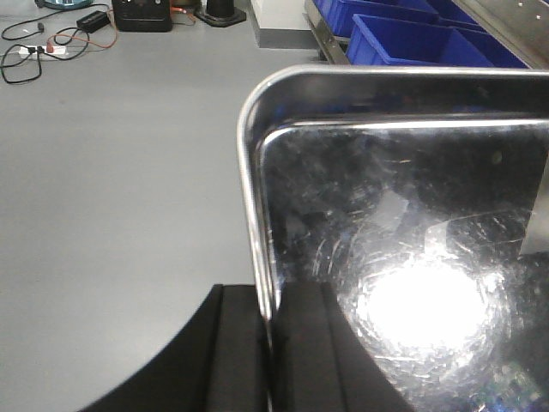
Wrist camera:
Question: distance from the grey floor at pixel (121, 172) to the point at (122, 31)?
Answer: 49.4 inches

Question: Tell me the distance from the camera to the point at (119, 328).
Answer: 45.9 inches

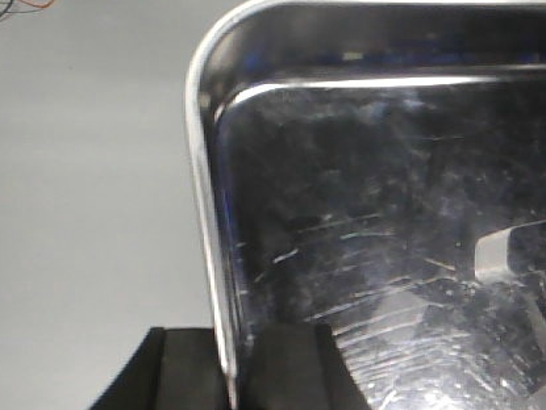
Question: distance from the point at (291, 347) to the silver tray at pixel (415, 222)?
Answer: 4.4 inches

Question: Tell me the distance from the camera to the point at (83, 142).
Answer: 65.3 inches

